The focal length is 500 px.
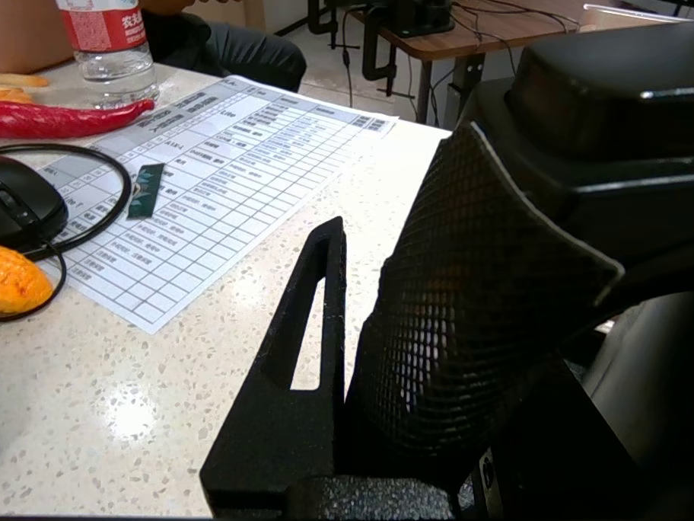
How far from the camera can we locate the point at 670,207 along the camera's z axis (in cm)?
4.6

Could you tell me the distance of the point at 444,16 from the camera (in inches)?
33.12

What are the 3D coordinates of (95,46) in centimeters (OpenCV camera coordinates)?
(-21.0, -17.9, 41.4)

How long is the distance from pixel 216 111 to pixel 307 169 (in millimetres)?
135

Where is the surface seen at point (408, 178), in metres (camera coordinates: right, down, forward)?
(0.050, -0.066, 0.402)

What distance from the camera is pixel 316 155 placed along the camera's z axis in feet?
1.384

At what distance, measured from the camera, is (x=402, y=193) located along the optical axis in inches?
15.12

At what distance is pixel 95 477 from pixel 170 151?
0.278m

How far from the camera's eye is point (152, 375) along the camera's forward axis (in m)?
0.252

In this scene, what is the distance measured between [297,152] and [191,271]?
161 mm

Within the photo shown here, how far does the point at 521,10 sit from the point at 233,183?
0.797 m

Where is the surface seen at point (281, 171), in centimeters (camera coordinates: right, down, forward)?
(-5.2, -7.1, 40.0)

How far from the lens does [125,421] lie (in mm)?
233

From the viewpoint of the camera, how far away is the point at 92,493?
0.681ft

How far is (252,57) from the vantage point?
3.612 ft

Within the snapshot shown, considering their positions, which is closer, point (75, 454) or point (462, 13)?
point (75, 454)

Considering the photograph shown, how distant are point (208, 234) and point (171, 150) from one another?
12.3 cm

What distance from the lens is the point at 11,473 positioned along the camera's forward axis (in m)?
0.213

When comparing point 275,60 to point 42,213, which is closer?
point 42,213

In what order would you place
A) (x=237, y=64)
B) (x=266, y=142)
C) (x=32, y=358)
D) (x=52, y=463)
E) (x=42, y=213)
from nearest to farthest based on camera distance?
(x=52, y=463)
(x=32, y=358)
(x=42, y=213)
(x=266, y=142)
(x=237, y=64)

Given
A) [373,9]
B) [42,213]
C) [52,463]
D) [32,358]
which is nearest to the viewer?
[52,463]

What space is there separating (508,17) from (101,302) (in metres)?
0.886

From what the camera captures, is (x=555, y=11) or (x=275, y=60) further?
(x=275, y=60)
